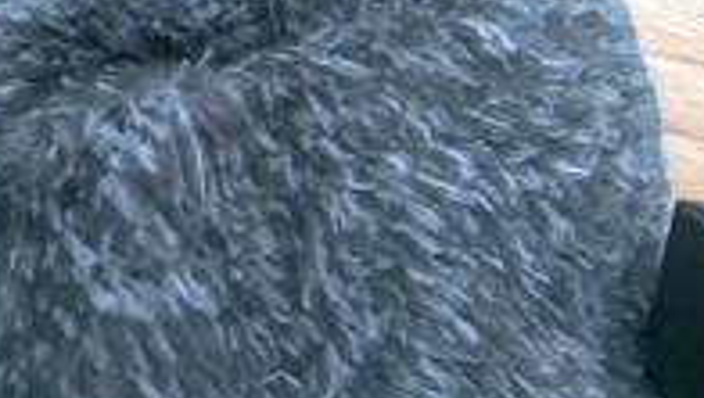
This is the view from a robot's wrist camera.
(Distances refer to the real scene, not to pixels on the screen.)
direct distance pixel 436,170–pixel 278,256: 2 centimeters
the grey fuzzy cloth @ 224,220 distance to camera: 8 centimeters
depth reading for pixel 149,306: 8 centimeters
